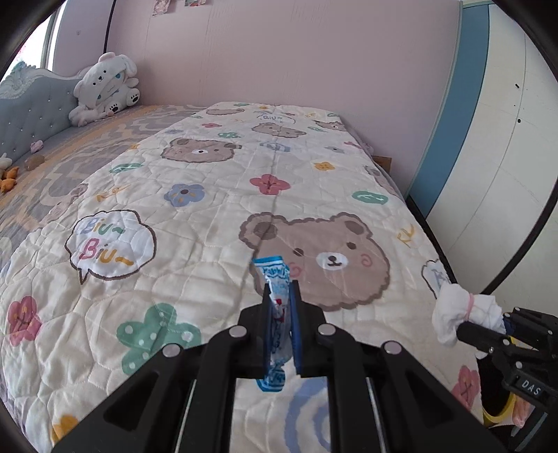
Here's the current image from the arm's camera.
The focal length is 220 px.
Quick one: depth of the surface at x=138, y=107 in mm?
roughly 1237 millimetres
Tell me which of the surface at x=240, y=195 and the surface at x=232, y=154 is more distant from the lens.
the surface at x=232, y=154
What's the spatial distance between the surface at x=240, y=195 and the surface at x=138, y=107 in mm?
roughly 1685 millimetres
